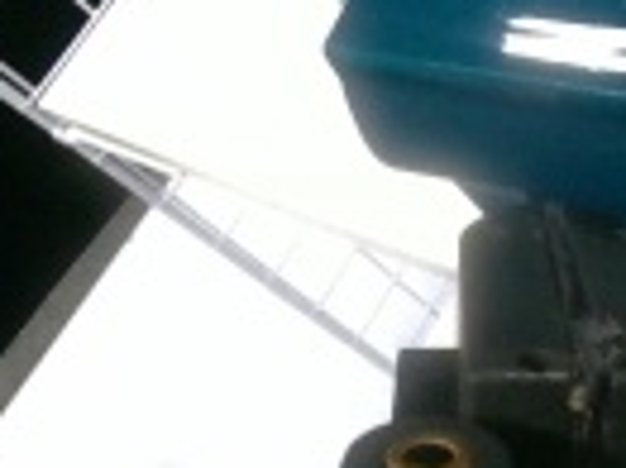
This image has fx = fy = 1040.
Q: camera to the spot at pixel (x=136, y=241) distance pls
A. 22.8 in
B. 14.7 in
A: A
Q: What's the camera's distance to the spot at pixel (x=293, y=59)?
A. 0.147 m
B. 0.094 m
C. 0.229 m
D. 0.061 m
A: C
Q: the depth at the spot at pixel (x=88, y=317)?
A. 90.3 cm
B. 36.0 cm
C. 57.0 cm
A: C
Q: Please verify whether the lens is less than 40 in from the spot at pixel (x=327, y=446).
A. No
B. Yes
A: B
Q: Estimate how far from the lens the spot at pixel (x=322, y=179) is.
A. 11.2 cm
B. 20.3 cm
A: B
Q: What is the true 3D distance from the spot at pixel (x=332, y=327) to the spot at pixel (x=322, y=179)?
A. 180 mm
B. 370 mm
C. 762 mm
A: A
